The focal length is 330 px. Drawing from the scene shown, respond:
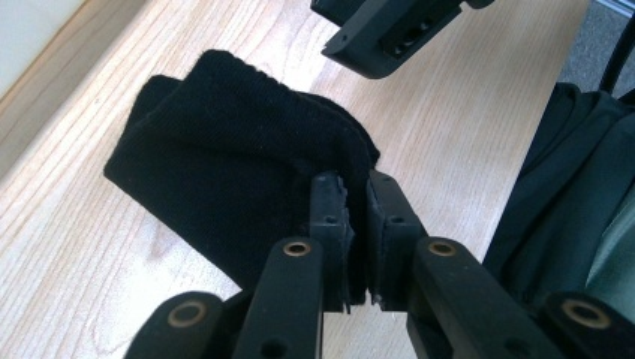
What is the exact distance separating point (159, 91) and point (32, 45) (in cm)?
10.1

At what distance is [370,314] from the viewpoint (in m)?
0.140

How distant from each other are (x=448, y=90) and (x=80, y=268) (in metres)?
0.187

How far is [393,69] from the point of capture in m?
0.113

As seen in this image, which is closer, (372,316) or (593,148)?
(372,316)

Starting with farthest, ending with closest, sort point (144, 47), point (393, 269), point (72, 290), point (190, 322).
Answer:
point (144, 47) → point (72, 290) → point (393, 269) → point (190, 322)

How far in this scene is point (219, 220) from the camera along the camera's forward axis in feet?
0.304

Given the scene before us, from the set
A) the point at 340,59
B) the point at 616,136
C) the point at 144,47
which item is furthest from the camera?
the point at 616,136

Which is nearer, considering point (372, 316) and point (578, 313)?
point (578, 313)

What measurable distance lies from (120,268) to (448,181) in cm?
15.1

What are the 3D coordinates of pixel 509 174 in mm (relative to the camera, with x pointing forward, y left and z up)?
(156, -93, 3)

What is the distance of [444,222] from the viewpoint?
5.88 inches

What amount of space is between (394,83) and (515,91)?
6.3cm

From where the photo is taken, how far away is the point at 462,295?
0.054 m

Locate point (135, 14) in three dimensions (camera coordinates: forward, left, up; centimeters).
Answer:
(15.8, 8.9, 8.1)

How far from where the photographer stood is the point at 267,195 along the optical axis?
94 millimetres

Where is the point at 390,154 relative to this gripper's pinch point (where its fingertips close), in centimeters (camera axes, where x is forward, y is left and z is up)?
(4.0, -2.5, 1.9)

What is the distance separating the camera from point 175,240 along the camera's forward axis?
0.141 m

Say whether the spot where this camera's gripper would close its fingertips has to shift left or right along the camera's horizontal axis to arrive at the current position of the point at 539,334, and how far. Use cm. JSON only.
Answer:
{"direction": "right", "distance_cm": 2.2}

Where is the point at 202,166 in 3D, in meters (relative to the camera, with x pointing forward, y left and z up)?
(0.090, 0.032, 0.004)

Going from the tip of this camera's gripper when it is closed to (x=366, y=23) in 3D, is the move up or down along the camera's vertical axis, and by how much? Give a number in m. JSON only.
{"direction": "up", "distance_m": 0.055}

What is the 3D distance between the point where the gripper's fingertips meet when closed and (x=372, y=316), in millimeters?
60

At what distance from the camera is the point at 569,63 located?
2.961 ft

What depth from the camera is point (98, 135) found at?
14.6cm

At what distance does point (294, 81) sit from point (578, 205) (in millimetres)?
192

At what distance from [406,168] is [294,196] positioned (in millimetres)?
76

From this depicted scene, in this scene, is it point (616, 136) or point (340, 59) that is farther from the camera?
point (616, 136)
